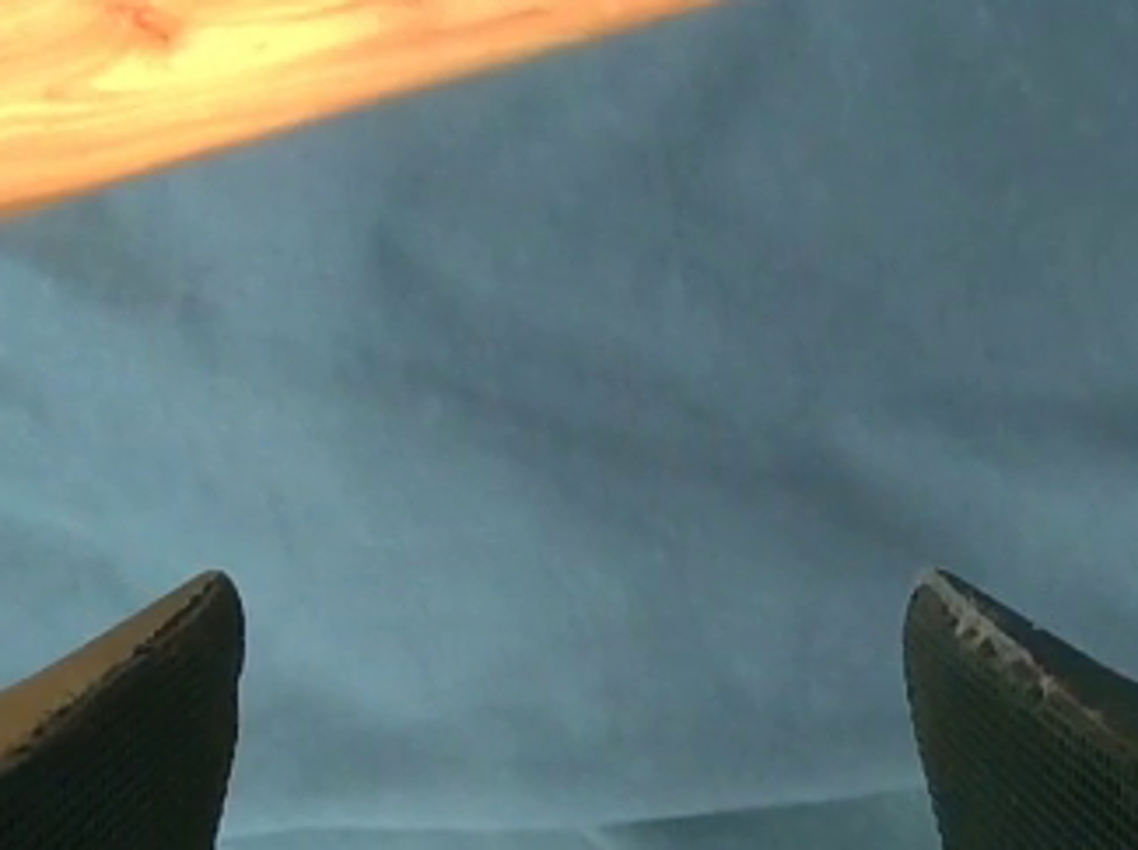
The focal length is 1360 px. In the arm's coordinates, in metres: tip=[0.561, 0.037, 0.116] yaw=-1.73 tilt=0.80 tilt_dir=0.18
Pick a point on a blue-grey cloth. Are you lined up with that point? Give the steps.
Blue-grey cloth: at (576, 390)
Spot straight below the gripper: (747, 482)
Offset right in the picture ~ -0.030 m
Offset up in the picture ~ 0.015 m
Picture right, in the arm's axes = (cos(yaw), sin(yaw)) = (cos(-1.73), sin(-1.73)) = (-0.159, -0.987)
Picture up, in the arm's axes = (-sin(yaw), cos(yaw)) = (0.987, -0.159)
Move = offset right * picture right + offset up * picture up = -0.030 * (-0.159, -0.987) + 0.015 * (0.987, -0.159) = (0.020, 0.027) m
Target = tip + move = (0.561, 0.037) + (0.020, 0.027) = (0.581, 0.064) m
Distance to move = sqrt(0.020**2 + 0.027**2) = 0.034 m
Lined up (within 0.02 m)? 0.034 >= 0.02, so no
